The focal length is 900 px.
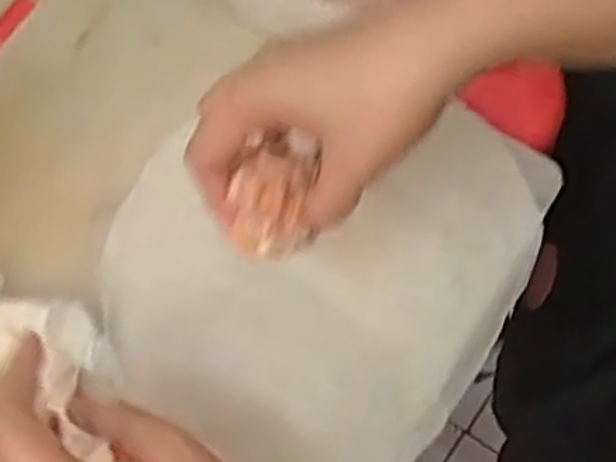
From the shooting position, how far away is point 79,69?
603 millimetres

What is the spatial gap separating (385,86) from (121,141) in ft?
0.867

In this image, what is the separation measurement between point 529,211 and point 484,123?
6.4 centimetres

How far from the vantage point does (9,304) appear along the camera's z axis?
0.523m

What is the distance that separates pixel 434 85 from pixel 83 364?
10.52 inches

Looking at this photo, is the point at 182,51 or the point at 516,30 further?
the point at 182,51

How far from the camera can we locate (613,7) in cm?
35.5

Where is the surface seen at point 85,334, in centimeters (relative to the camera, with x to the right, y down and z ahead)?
(-12.5, 5.9, 51.8)

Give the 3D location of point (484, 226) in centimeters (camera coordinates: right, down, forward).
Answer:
(10.5, -0.3, 53.0)

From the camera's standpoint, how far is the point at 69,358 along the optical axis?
516 mm

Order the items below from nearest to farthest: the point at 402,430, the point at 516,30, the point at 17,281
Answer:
the point at 516,30, the point at 402,430, the point at 17,281

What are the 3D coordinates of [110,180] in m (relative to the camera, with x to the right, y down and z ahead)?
(-0.125, -0.031, 0.589)

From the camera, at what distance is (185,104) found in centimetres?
60.1

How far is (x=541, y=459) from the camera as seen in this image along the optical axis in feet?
1.764

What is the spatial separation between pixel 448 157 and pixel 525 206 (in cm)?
5.8

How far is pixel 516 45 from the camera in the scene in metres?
0.368

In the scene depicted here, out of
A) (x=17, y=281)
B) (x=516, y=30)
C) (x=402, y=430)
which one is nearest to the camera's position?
(x=516, y=30)

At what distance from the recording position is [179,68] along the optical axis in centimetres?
60.8

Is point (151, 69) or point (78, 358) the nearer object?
point (78, 358)

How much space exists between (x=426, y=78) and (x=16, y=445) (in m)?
0.226

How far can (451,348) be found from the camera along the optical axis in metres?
0.512

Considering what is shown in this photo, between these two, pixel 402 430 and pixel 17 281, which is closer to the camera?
pixel 402 430

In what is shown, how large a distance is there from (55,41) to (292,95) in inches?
10.88
